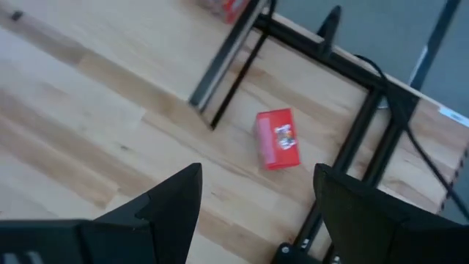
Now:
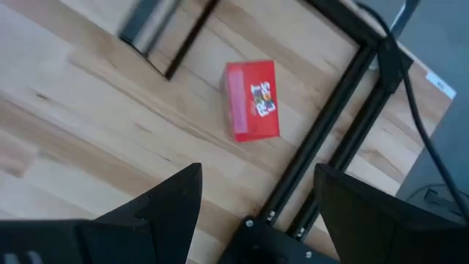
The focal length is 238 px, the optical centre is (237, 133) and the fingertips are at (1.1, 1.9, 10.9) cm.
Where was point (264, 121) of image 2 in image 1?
[287, 153]
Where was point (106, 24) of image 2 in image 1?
[178, 93]
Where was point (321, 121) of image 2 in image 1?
[342, 155]
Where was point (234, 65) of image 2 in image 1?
[262, 114]
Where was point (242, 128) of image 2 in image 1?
[270, 160]
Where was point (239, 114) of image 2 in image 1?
[267, 149]
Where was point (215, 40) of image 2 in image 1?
[247, 97]
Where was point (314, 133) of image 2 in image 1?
[337, 165]
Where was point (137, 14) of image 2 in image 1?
[201, 85]
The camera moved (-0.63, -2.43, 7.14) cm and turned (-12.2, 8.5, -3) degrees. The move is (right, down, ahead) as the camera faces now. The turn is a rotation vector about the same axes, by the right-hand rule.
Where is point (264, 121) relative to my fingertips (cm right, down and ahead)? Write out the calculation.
In image 1: (287, 153)
Lens distortion: small
With the camera's turn undone = (287, 153) rotated by (12.2, -8.5, 3) degrees = (251, 104)
Parallax in y = 104 - 121 = -17 px
Pixels from centre = 104 - 133 = -29 px
Depth = (focal length * move down - pixels from centre * move ahead) / parallax = (238 * (-2.43) - (-29) * 7.14) / (-17) = (-578.34 - (-207.06)) / (-17) = -371.28 / (-17) = 21.8 cm
Right of the camera = (x - centre x) * depth / focal length = (264 - 237) * 21.8 / 238 = 2.5 cm
Down from the camera = (y - centre y) * depth / focal length = (121 - 133) * 21.8 / 238 = -1.1 cm
From the fingertips = (right, down, depth) - fingertips = (2.5, -1.1, 21.8) - (1.1, 1.9, 10.9) = (1.4, -3.0, 10.9) cm
Between the fingers? no
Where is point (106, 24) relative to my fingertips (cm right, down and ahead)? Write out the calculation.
In image 1: (178, 93)
Lens distortion: small, but the shift is too small to rely on once the turn is undone
Depth: about 16.1 cm
Right of the camera: about -9.0 cm
Down from the camera: about -7.5 cm
From the fingertips = (right, down, depth) - fingertips = (-9.0, -7.5, 16.1) - (1.1, 1.9, 10.9) = (-10.1, -9.4, 5.2) cm
Between the fingers? no
